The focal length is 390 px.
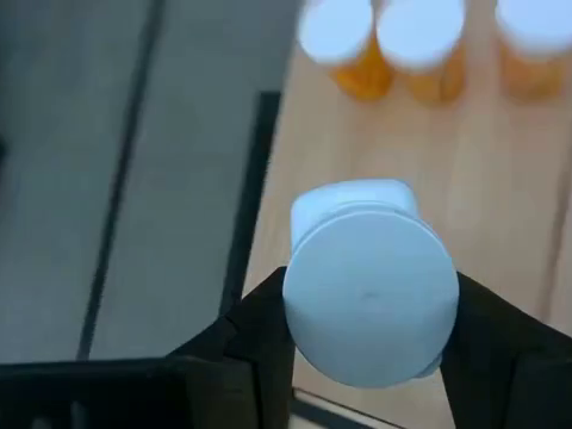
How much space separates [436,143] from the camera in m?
0.25

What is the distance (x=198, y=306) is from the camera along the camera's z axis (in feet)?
4.62

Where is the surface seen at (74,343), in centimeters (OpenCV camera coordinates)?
(-87.7, 54.0, 167.8)

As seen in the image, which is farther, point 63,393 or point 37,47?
point 37,47

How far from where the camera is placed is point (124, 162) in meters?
1.70

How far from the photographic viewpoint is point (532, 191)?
21.9cm

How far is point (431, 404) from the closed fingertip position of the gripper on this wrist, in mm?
171

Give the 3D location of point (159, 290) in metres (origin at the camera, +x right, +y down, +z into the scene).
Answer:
(-0.477, 0.288, 1.509)

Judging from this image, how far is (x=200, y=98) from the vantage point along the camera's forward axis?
155.1 cm

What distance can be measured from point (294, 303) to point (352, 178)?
20.1cm

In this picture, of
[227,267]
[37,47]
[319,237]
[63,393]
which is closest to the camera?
[63,393]

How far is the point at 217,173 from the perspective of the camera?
1.45 m

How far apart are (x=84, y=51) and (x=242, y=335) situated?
2257 mm

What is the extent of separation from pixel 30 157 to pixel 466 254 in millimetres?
2265

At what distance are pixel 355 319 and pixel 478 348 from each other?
0.084 feet

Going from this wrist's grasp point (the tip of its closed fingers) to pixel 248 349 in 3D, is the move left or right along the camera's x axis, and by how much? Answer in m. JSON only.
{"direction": "left", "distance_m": 0.026}

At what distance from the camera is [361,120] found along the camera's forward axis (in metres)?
0.28

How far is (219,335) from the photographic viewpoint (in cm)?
6.8

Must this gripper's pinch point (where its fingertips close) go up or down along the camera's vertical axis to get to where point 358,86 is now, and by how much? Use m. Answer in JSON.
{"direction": "up", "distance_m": 0.106}

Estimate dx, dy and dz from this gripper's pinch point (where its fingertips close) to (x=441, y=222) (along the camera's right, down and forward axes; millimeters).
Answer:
(81, -15, 134)

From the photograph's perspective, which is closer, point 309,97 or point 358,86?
point 358,86

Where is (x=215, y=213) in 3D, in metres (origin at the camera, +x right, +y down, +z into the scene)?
(-0.253, -0.002, 1.432)

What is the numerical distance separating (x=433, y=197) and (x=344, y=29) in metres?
0.12

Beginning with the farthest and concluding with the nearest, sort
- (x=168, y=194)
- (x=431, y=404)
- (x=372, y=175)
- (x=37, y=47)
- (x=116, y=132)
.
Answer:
(x=37, y=47)
(x=116, y=132)
(x=168, y=194)
(x=372, y=175)
(x=431, y=404)

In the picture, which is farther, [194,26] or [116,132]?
[116,132]

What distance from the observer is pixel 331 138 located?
0.944 ft
